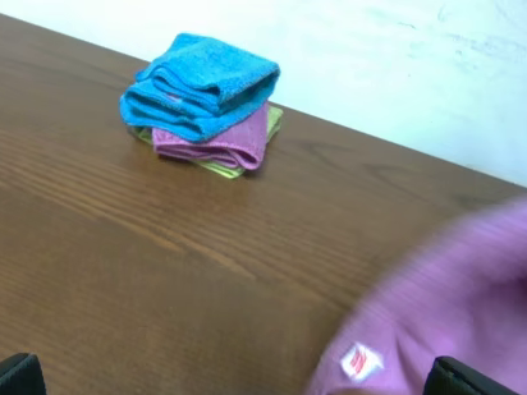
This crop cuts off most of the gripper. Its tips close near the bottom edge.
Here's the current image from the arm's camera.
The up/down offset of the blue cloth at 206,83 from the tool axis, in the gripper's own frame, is one inch up.
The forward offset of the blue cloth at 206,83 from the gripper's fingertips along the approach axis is thirteen inches.
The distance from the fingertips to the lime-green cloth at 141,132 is fifteen inches.
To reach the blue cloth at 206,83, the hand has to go left.
